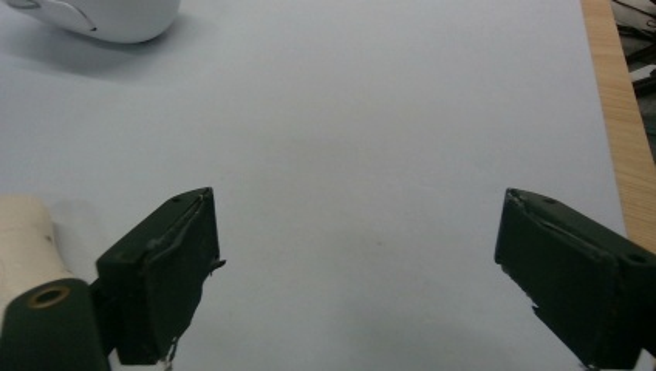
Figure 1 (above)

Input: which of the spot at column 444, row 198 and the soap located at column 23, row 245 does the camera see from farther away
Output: the spot at column 444, row 198
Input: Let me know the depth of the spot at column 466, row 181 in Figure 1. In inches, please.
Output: 7.4 in
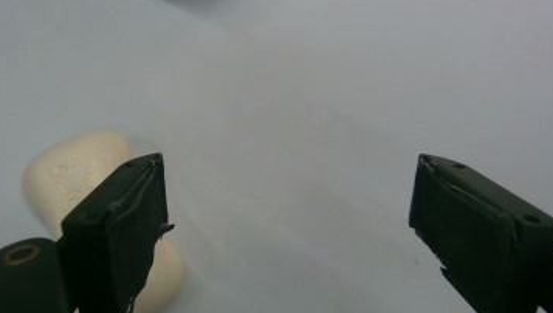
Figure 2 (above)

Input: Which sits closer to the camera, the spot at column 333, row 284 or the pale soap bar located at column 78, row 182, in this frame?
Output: the pale soap bar located at column 78, row 182
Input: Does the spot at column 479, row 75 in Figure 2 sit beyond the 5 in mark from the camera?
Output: yep
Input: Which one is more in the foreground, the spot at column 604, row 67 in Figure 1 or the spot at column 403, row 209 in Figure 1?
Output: the spot at column 403, row 209 in Figure 1
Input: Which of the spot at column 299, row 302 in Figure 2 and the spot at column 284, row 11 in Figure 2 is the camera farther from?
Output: the spot at column 284, row 11 in Figure 2
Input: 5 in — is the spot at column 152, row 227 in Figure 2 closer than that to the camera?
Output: yep
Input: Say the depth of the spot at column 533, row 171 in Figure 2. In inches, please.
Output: 8.2 in
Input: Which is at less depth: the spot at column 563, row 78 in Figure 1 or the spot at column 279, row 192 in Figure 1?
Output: the spot at column 279, row 192 in Figure 1
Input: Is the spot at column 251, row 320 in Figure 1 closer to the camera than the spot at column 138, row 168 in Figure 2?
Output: nope
